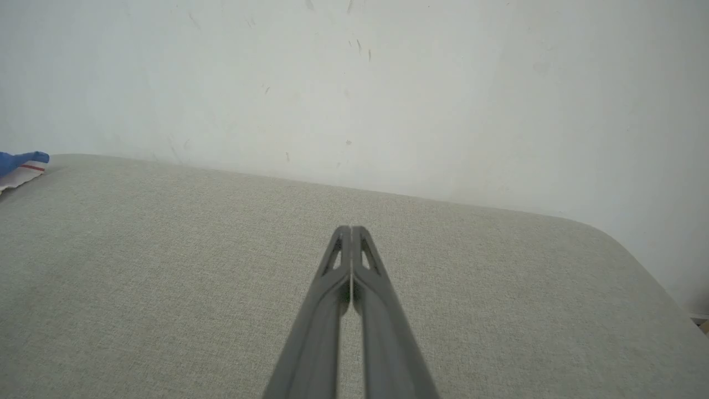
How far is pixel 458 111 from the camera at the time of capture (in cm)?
44.9

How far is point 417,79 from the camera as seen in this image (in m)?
0.432

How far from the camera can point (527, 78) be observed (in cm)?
40.4

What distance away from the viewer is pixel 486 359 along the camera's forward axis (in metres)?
0.219

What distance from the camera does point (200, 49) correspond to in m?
0.460

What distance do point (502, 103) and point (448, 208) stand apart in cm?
19.1

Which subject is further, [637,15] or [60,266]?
[637,15]

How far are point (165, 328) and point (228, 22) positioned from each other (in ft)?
1.521

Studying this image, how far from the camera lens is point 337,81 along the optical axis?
1.494 feet

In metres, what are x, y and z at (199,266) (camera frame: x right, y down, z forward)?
(-0.157, 0.048, 0.274)

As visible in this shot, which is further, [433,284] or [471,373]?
[433,284]

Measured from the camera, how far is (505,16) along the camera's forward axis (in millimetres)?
367

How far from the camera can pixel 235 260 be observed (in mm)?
286

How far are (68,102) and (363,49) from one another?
663 millimetres

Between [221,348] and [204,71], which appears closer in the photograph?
[221,348]

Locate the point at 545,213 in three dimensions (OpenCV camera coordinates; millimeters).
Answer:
(376, -12, 523)

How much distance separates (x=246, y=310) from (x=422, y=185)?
0.408 meters

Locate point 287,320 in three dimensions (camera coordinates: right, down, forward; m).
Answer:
(-0.058, 0.087, 0.234)

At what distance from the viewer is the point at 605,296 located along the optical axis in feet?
0.939

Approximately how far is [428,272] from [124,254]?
12.81 inches

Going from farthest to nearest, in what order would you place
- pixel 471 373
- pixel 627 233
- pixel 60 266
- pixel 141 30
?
pixel 627 233
pixel 141 30
pixel 60 266
pixel 471 373

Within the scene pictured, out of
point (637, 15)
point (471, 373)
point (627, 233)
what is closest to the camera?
point (471, 373)

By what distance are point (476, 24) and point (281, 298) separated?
44.6cm
